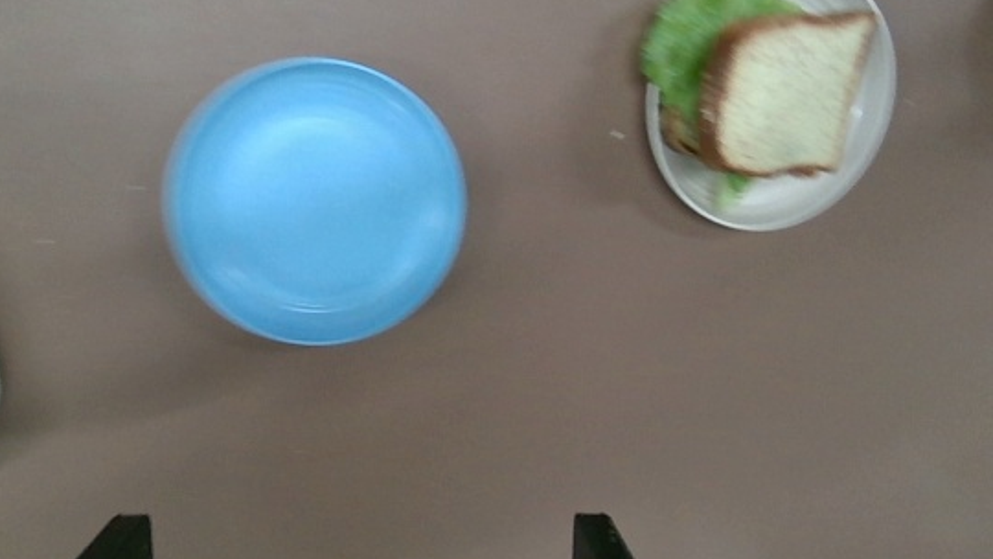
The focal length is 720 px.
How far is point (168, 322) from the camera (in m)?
0.516
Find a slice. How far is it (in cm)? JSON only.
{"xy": [782, 76], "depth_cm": 47.6}
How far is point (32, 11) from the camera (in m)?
0.451
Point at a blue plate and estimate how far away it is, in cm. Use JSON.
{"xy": [317, 188], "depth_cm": 50.3}
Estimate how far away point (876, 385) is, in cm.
63.5
